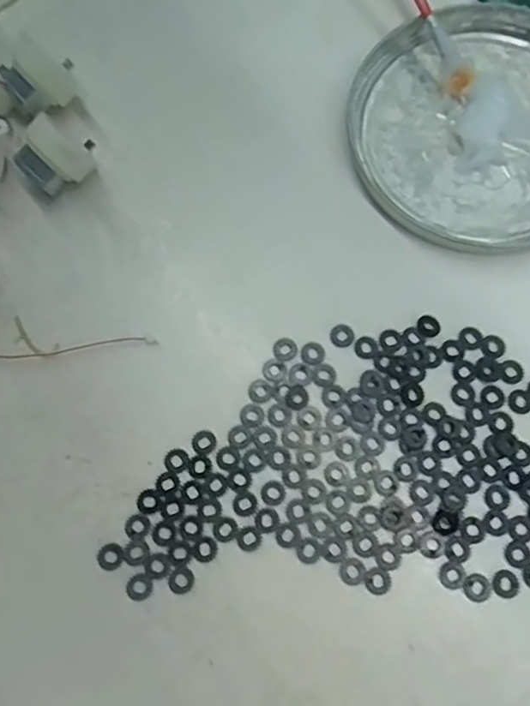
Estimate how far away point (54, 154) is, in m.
0.28
